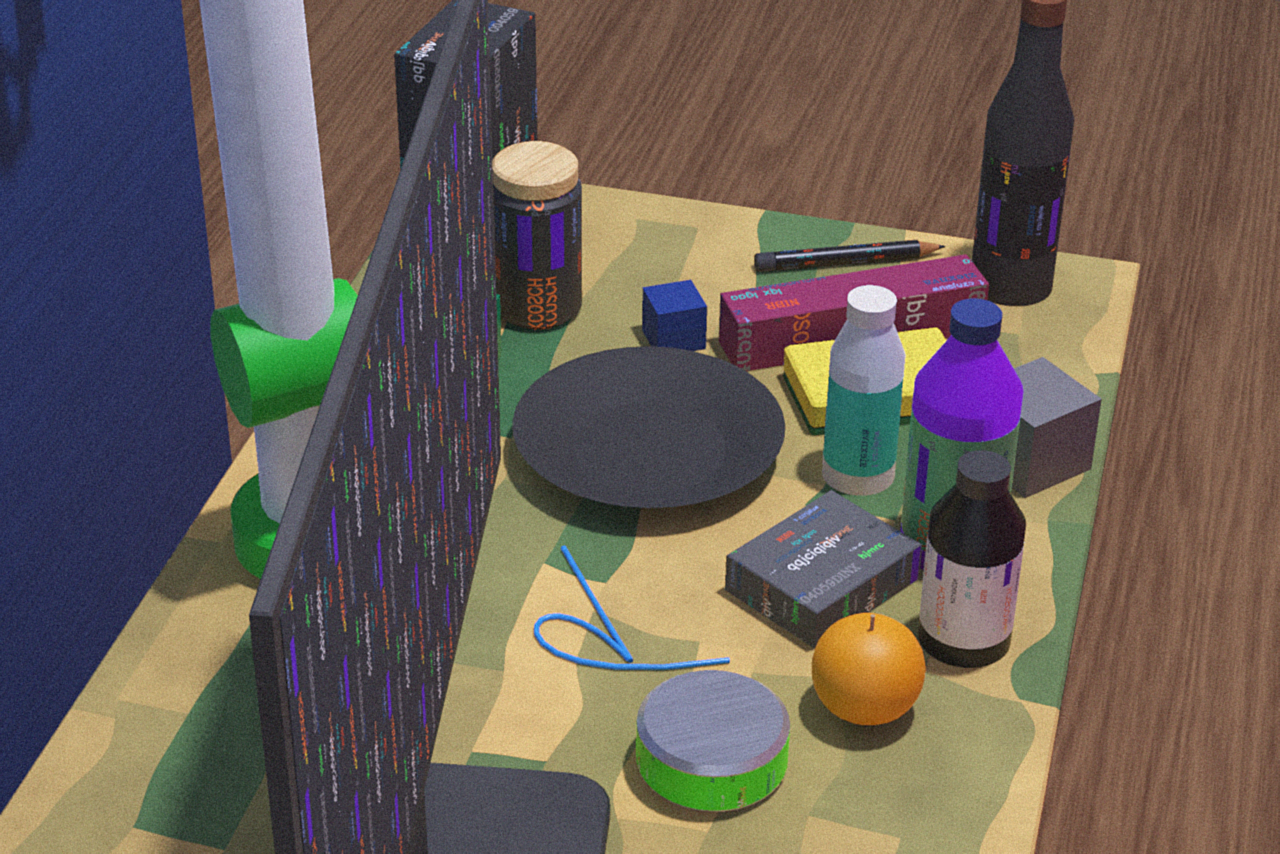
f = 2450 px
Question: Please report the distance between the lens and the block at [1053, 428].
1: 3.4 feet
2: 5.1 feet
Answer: 2

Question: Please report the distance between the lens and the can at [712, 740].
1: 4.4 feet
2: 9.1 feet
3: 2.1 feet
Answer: 1

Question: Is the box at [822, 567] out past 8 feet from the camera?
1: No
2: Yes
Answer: 1

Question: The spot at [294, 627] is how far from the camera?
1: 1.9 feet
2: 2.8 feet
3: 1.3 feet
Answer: 2

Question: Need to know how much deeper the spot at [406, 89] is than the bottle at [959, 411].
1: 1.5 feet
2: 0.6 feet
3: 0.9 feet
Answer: 3

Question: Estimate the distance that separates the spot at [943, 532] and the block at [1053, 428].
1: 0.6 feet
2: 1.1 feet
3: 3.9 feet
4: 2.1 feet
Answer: 1

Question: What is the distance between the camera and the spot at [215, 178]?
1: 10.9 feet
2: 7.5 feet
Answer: 1

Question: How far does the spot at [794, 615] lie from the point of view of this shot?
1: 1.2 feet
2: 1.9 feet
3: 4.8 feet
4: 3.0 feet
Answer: 3

